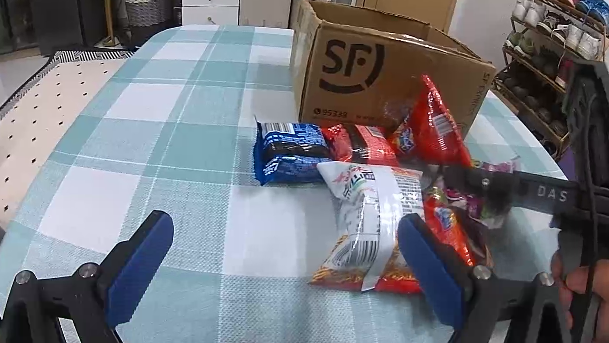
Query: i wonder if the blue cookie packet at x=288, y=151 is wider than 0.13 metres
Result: No.
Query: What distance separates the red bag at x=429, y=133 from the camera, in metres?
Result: 0.199
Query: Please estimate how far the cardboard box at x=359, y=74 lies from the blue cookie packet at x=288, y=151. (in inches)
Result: 3.6
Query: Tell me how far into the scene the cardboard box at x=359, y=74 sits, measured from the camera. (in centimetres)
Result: 22.1
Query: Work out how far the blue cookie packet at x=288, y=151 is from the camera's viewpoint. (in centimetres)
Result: 19.8
